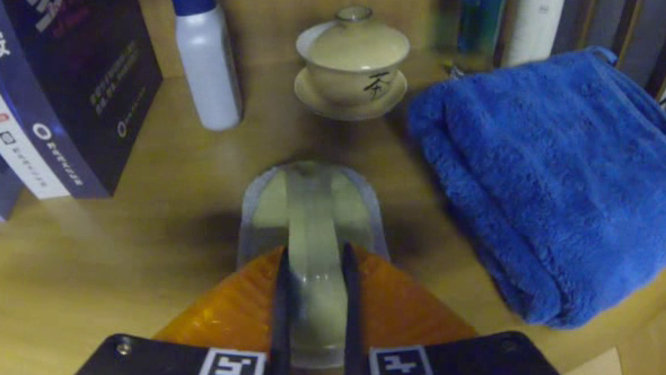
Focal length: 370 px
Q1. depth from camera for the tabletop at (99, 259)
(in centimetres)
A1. From the viewpoint of this photo, the tabletop at (99, 259) is 18.1 cm away.

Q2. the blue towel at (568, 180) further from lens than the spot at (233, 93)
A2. No.

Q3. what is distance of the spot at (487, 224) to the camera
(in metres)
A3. The estimated depth of the spot at (487, 224) from the camera is 0.165 m.

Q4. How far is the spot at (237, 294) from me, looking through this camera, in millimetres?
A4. Measured from the camera, the spot at (237, 294) is 114 mm away.

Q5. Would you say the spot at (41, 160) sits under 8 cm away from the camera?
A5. No.

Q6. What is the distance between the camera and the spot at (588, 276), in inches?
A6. Seen from the camera, the spot at (588, 276) lies at a depth of 4.8 in.

